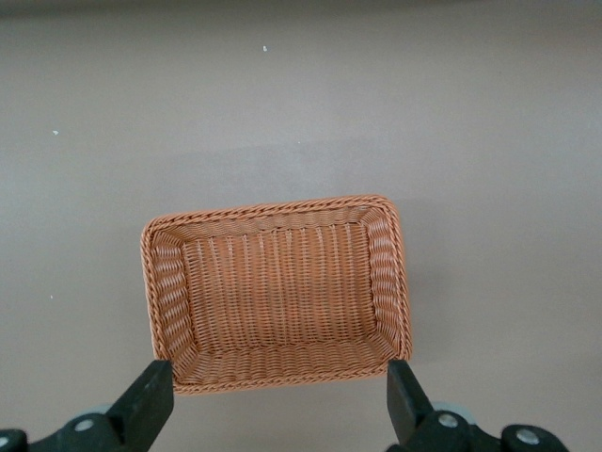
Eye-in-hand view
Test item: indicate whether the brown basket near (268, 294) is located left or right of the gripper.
Left, as far as I can tell.
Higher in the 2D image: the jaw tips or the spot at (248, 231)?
In the 2D image, the spot at (248, 231) appears higher than the jaw tips.
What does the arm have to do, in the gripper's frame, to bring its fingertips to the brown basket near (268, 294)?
Go 4.2cm left, 6.4cm down and 36.6cm forward.
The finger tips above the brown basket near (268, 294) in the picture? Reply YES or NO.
NO.
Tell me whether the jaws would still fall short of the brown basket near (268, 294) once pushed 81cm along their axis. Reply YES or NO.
NO
